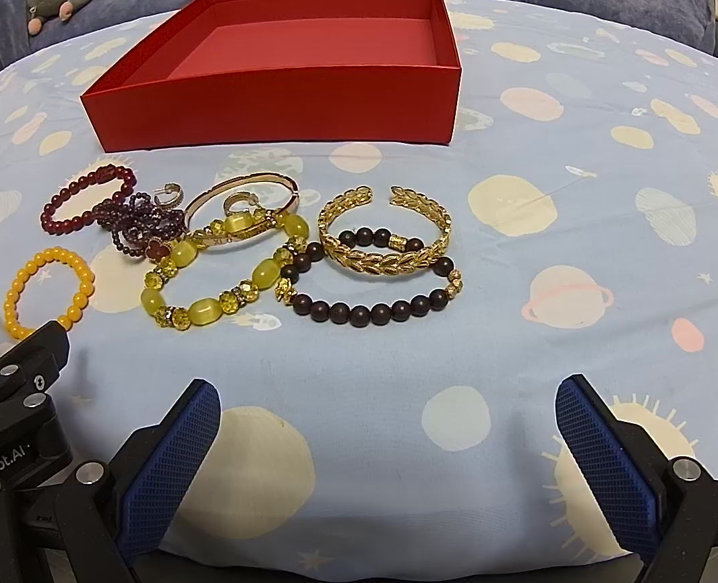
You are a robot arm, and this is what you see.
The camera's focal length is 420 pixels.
The actual distance between the surface at <36, 236> and the surface at <576, 266> is close to 308 mm.
Between the surface at <576, 266> and the surface at <36, 236>, the one lying at greater depth is the surface at <36, 236>.
From where the picture was taken, the surface at <557, 209> is about 197 mm away.
From the lens, the surface at <409, 491> is about 126 mm away.
